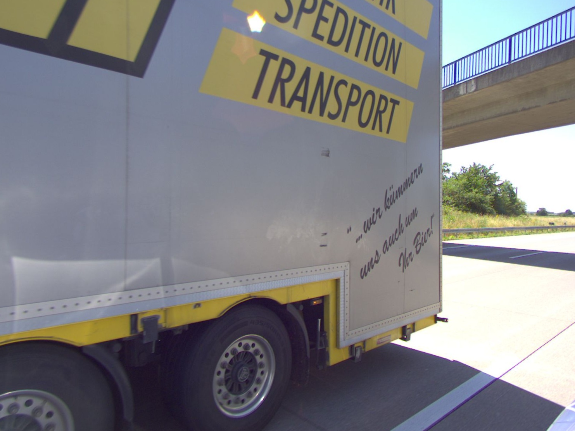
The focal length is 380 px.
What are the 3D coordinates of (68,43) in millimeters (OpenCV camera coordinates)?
(-980, -740, 1679)

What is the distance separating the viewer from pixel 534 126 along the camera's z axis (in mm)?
17337

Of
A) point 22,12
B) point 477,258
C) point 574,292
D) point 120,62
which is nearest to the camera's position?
point 22,12

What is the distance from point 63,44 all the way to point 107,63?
191 millimetres

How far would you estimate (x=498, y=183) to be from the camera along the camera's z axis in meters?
58.8

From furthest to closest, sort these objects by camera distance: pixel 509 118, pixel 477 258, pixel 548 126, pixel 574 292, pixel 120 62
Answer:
pixel 548 126, pixel 509 118, pixel 477 258, pixel 574 292, pixel 120 62

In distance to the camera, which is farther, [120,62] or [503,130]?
[503,130]

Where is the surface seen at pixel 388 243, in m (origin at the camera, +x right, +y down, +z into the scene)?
(0.90, 0.25, 3.50)

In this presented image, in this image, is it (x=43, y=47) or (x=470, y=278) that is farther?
(x=470, y=278)

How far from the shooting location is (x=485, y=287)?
27.2 ft

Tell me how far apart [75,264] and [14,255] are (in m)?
0.24

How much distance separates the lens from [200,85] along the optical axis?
2.18 m

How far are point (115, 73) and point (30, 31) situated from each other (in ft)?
1.19

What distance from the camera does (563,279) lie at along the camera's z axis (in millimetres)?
9586

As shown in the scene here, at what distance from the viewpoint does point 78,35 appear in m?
1.71

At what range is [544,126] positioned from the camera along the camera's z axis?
17.4 meters

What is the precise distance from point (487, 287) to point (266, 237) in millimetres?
7348

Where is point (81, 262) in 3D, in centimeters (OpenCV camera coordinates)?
(-95, 21, 173)

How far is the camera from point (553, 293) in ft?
25.3

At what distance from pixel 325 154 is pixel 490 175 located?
62315mm

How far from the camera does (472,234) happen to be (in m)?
30.2

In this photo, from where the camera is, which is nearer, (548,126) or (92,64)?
(92,64)

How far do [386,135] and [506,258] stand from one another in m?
12.8
